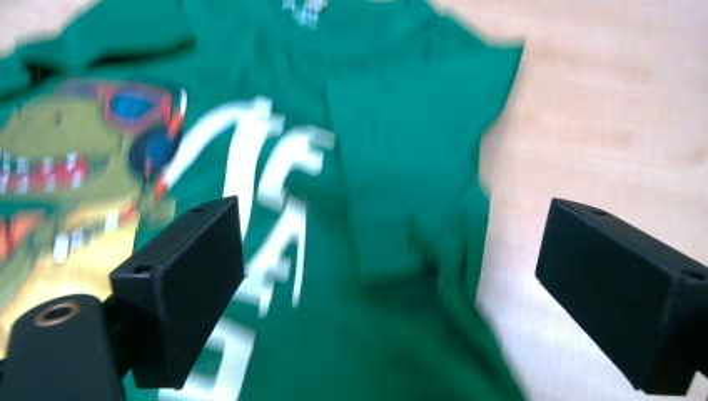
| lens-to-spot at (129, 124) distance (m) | 0.187 |
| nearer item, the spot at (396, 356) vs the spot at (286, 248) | spot at (396, 356) |
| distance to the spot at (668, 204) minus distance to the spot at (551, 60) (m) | -0.060 |
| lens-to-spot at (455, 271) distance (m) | 0.146 |
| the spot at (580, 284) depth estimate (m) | 0.080 |
